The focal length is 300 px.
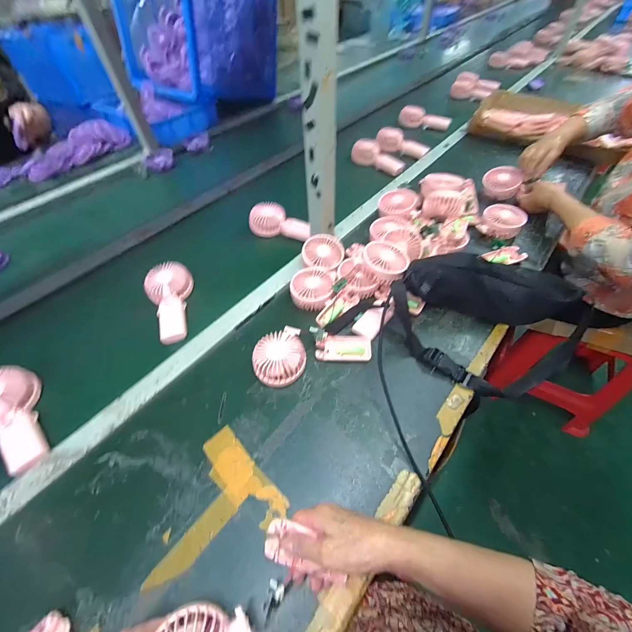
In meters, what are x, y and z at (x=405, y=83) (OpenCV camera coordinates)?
(0.490, -1.272, 1.666)

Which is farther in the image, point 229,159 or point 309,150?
point 229,159

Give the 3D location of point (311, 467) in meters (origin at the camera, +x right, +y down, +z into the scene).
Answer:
(-0.007, 0.212, 0.427)

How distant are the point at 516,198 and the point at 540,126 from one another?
1.576 feet

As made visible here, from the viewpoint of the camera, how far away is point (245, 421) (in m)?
0.474

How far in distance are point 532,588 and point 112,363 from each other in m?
0.666

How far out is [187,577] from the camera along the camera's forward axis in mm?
358

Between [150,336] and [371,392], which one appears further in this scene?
[150,336]

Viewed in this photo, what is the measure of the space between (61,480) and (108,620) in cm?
19.2

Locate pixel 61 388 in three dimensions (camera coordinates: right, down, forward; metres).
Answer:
(-0.441, 0.126, 0.528)

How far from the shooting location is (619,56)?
5.020 feet

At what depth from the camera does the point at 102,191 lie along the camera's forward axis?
976mm

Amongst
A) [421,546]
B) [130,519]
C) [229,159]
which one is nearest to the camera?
[421,546]

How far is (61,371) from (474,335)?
2.452ft

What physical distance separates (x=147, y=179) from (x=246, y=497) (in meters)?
1.063

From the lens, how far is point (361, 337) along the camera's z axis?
54.3cm

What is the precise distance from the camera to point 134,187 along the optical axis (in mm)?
1010

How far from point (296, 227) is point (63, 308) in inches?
21.06

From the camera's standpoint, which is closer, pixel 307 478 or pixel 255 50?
pixel 307 478

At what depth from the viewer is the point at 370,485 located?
40.9 cm

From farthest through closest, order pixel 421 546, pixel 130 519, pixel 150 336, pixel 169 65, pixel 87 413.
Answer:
pixel 169 65 > pixel 150 336 > pixel 87 413 > pixel 130 519 > pixel 421 546

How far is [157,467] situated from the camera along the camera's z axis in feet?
1.438

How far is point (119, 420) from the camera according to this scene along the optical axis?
0.480 meters
